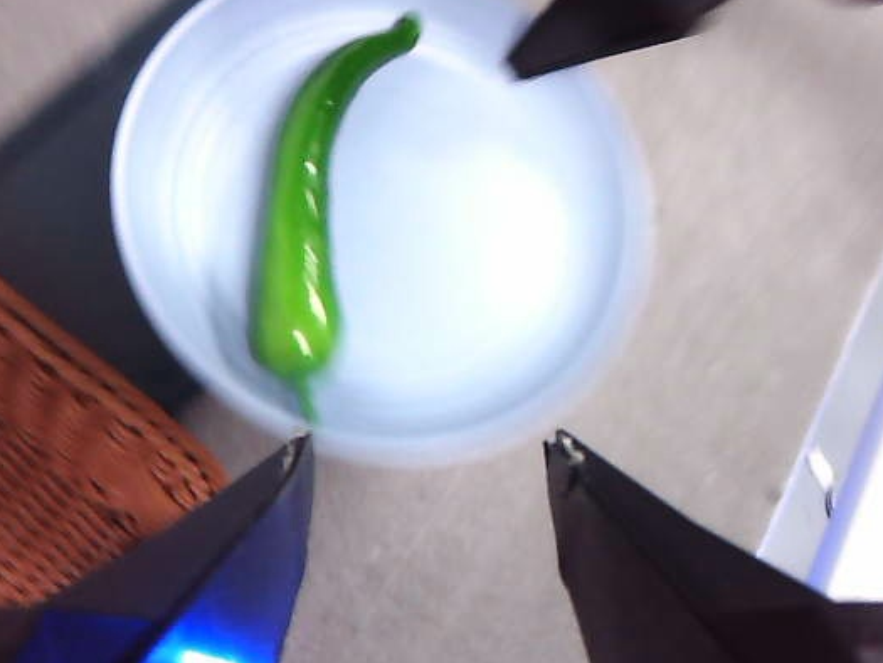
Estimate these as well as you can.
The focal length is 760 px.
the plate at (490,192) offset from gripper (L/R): Right 3 cm.
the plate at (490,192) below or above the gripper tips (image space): Above.
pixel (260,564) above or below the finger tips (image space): Below.
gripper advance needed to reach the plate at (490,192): 24 cm.
